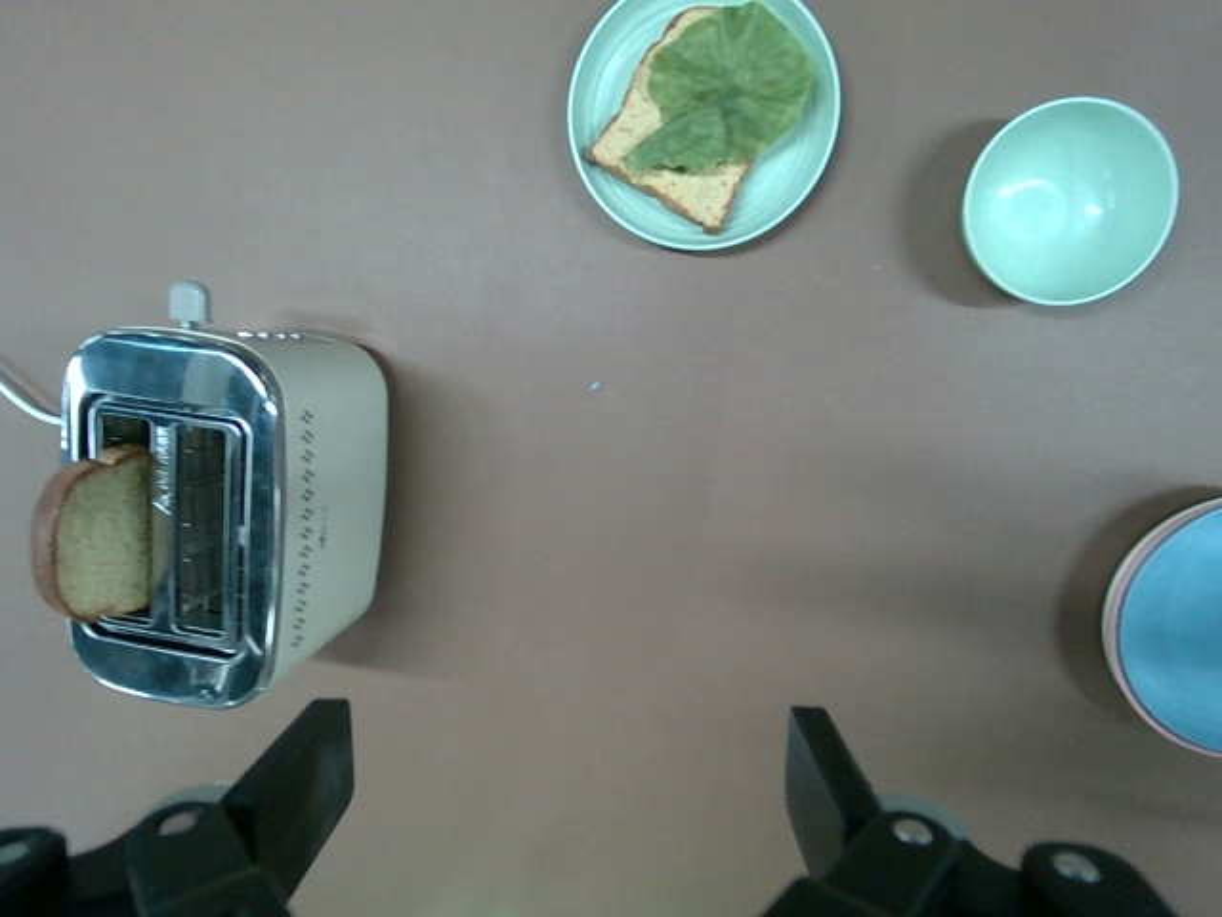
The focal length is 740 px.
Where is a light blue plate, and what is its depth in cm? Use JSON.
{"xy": [1165, 597], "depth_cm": 55.0}
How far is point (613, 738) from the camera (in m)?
0.647
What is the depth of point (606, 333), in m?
0.594
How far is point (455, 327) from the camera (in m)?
0.608
